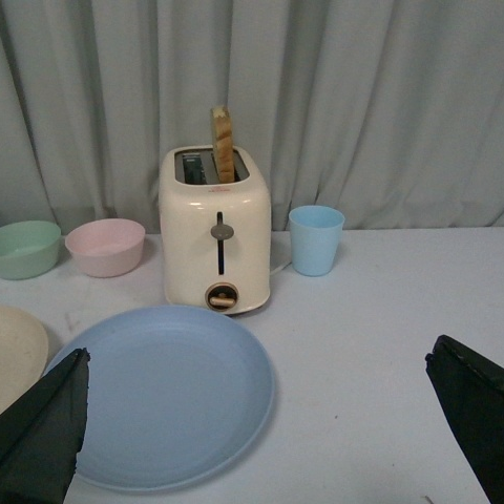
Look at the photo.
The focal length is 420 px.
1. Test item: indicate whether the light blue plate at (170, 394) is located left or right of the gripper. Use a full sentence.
Horizontally, the light blue plate at (170, 394) is offset from the gripper to the left.
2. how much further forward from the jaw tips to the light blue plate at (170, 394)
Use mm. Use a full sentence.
The forward offset of the light blue plate at (170, 394) from the gripper's fingertips along the gripper's pointing direction is 223mm.
